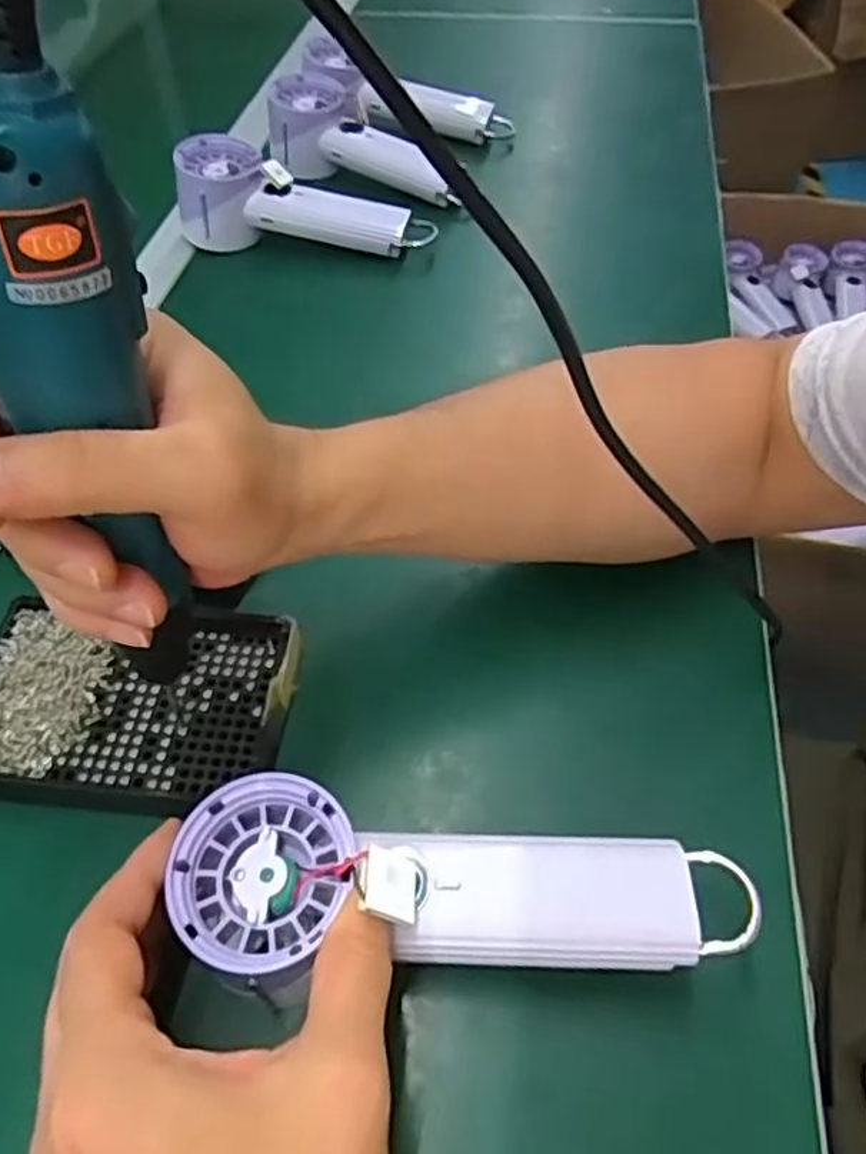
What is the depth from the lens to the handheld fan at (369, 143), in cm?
65.7
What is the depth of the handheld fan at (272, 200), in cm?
59.7
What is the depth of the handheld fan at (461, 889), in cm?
26.6
